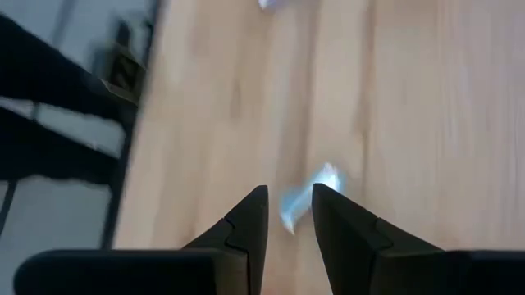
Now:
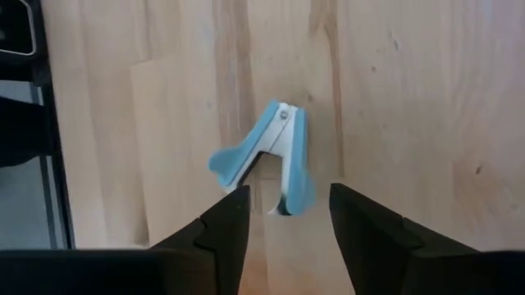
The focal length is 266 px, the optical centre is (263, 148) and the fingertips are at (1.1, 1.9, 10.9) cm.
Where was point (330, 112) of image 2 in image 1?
[359, 183]
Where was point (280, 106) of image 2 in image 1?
[326, 165]
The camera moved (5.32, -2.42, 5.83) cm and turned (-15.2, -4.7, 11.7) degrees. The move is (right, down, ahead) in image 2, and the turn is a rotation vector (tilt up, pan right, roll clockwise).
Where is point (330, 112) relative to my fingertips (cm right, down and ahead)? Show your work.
In image 1: (359, 183)
Lens distortion: small
Corrected for the turn = (359, 183) rotated by (15.2, 4.7, -11.7) degrees = (384, 89)
Shift in x = 384 - 330 = 54 px
Pixels from centre = 384 - 263 = 121 px
Depth = (focal length × move right - pixels from centre × move ahead) / shift = (266 × 5.32 - 121 × 5.83) / 54 = (1415.12 - 705.43) / 54 = 709.69 / 54 = 13.1 cm
Right of the camera = (x - centre x) × depth / focal length = (330 - 263) × 13.1 / 266 = 3.3 cm
Down from the camera = (y - centre y) × depth / focal length = (112 - 148) × 13.1 / 266 = -1.8 cm
Offset = (right, down, depth) - fingertips = (3.3, -1.8, 13.1) - (1.1, 1.9, 10.9) = (2.2, -3.7, 2.2) cm
Would closing now pinch that exact spot? no
